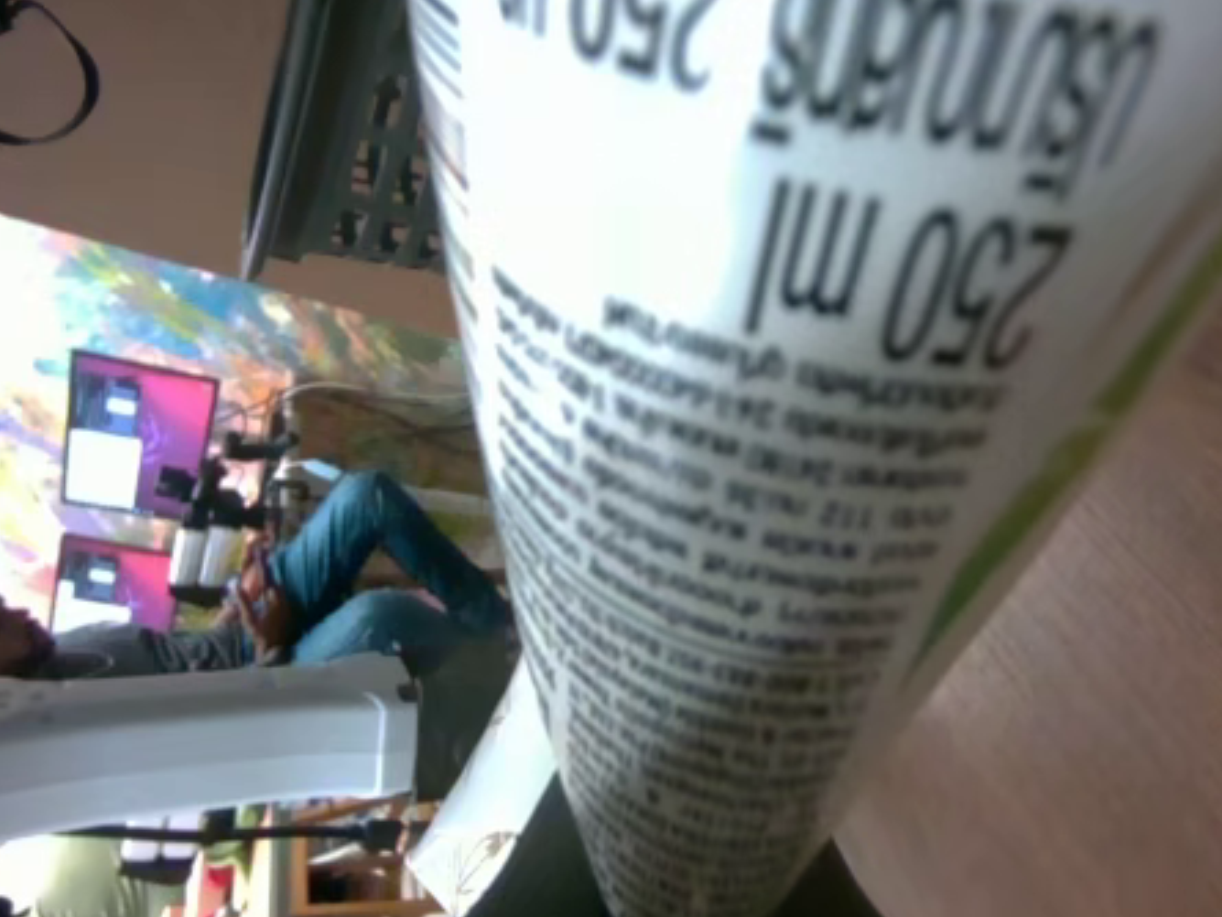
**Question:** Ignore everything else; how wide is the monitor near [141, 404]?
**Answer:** 0.35 meters

